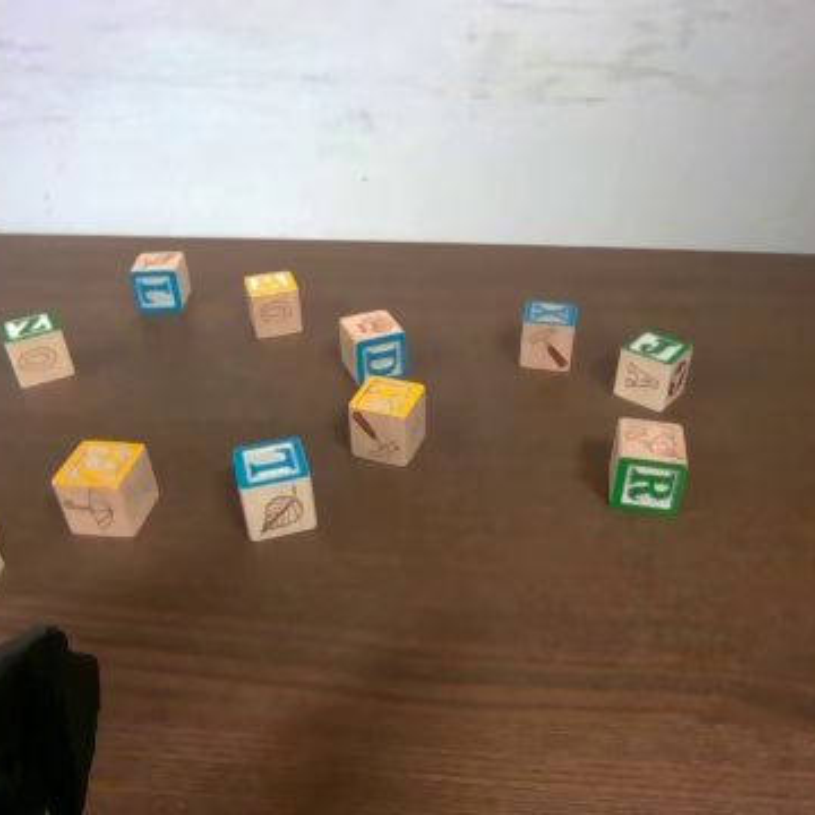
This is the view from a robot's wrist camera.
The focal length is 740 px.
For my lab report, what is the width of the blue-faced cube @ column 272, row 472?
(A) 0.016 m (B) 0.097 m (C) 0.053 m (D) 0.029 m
D
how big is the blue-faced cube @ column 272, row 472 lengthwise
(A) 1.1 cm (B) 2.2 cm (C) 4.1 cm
C
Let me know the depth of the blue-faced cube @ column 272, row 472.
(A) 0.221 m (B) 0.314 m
B
